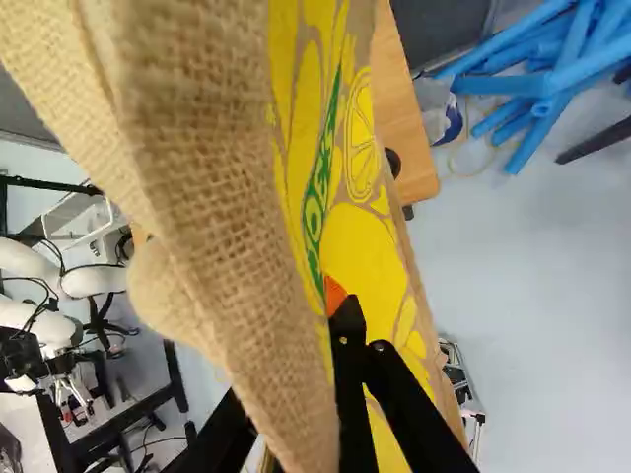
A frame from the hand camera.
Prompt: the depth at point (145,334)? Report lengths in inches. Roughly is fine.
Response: Around 81 inches

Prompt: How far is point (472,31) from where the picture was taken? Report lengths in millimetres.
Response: Around 920 millimetres

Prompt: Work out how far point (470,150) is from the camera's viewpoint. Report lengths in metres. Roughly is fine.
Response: Around 1.12 metres

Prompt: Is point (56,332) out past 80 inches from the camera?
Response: No

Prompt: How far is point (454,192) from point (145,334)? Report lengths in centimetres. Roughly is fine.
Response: Around 261 centimetres

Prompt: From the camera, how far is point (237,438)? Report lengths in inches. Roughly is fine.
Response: Around 4 inches

